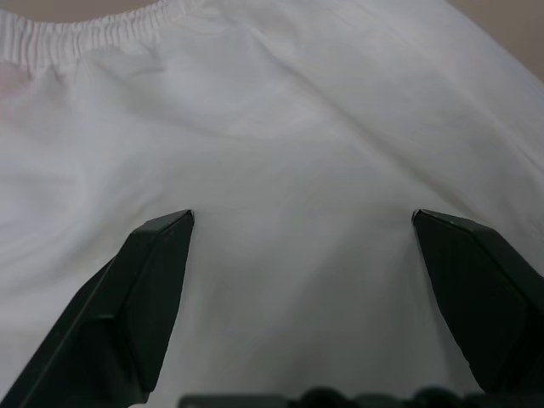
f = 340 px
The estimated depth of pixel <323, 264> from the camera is 95 mm.
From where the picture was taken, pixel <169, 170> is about 105 mm away.
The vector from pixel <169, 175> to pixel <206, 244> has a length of 25 mm.
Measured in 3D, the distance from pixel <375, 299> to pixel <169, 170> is 72 mm.
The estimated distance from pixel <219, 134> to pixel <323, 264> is 55 mm.
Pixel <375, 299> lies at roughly 94 mm from the camera.
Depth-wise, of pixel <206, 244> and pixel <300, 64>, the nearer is pixel <206, 244>.
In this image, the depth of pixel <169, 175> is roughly 104 mm.
